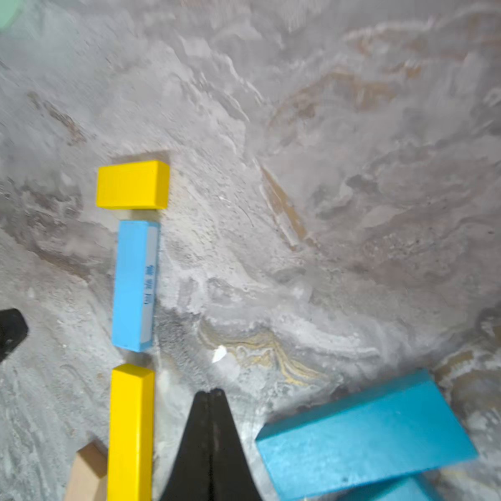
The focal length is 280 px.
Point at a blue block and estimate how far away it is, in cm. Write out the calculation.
Location: (390, 432)
Endpoints: (270, 476), (452, 413)
Apparent size = √((452 - 270)² + (476 - 413)²) = 193 px
True size ≈ 9.0 cm
Depth = focal length · true size / apparent size = 280 · 9.0 / 193 = 13.1 cm
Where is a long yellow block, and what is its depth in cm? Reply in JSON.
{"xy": [131, 380], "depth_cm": 19.5}
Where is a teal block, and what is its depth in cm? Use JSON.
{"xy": [415, 484], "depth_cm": 11.8}
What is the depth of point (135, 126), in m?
0.23
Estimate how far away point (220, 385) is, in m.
0.18
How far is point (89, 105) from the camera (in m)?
0.26
